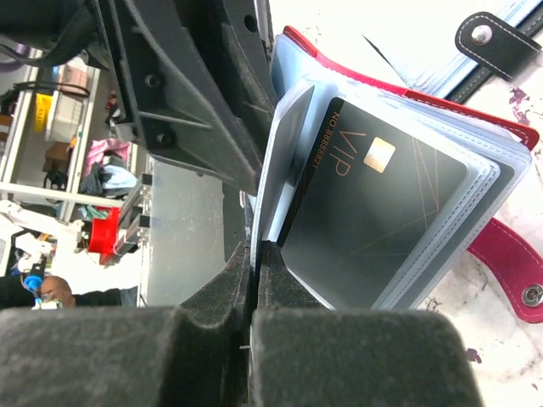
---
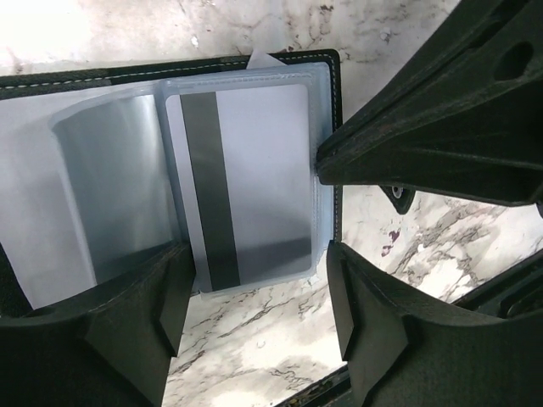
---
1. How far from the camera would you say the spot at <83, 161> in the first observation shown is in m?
The spot at <83, 161> in the first observation shown sits about 2.007 m away.
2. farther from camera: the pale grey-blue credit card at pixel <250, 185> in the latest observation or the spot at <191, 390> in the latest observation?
The spot at <191, 390> in the latest observation sits farther back.
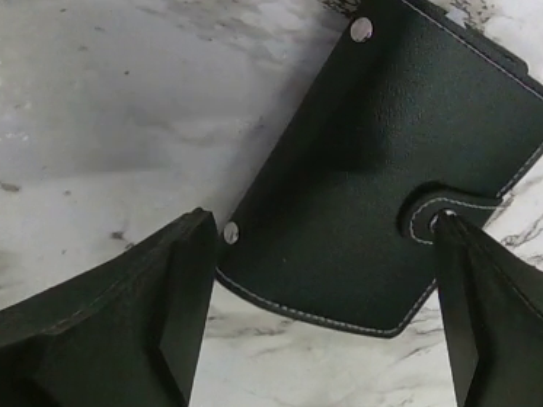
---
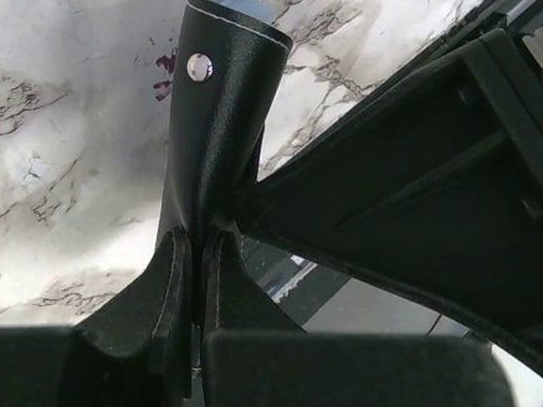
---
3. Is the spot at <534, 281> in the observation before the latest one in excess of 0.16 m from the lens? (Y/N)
N
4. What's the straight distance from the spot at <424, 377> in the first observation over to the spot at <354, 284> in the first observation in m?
I'd say 0.122 m.
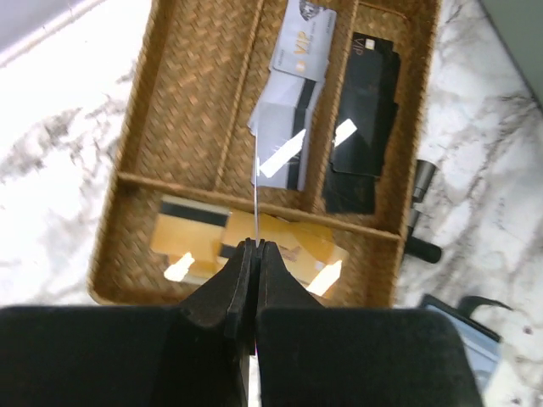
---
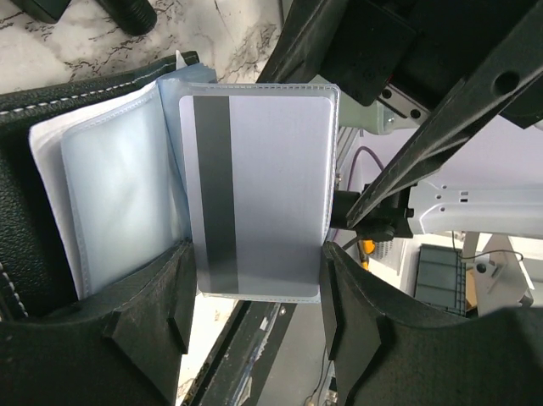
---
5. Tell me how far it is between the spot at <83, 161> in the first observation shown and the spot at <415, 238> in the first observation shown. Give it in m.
I get 2.256 m.
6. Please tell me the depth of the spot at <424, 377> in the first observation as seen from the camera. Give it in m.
The spot at <424, 377> in the first observation sits about 0.029 m away.
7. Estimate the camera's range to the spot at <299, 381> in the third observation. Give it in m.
Looks like 0.245 m.
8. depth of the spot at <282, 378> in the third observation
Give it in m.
0.241 m from the camera.
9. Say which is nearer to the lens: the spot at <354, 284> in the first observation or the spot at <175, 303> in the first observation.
It looks like the spot at <354, 284> in the first observation is nearer.
